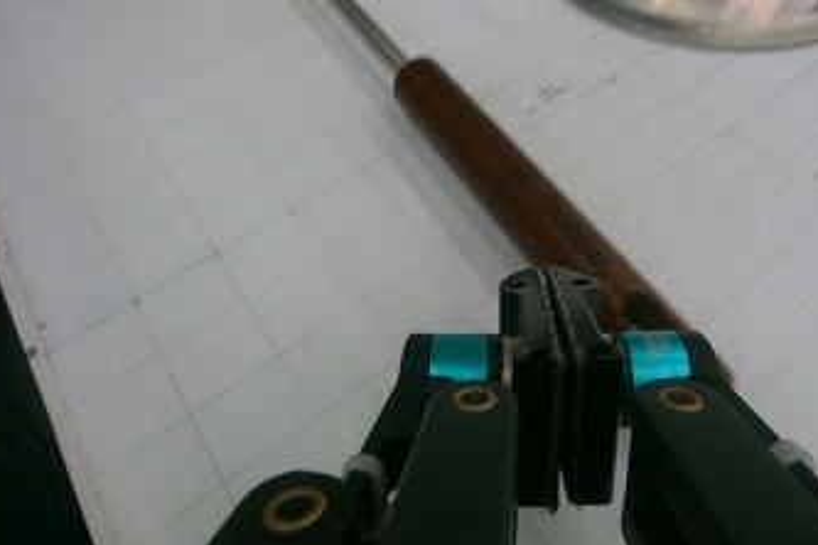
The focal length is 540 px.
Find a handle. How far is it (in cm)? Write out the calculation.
Pixel: (521, 202)
Edge pixels: (506, 235), (555, 187)
Apparent size = √((555 − 506)² + (235 − 187)²) = 69 px
Real size ≈ 1.8 cm
Distance from the camera = focal length × real size ÷ apparent size = 540 × 1.8 ÷ 69 = 14.1 cm
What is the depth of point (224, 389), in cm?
12.7
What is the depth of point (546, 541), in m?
0.108
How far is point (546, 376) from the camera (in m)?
0.070
